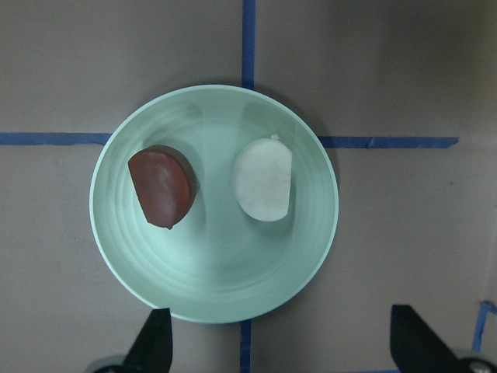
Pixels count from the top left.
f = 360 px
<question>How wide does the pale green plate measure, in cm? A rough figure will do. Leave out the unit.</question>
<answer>20</answer>
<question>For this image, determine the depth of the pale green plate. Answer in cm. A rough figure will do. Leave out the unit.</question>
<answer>33</answer>
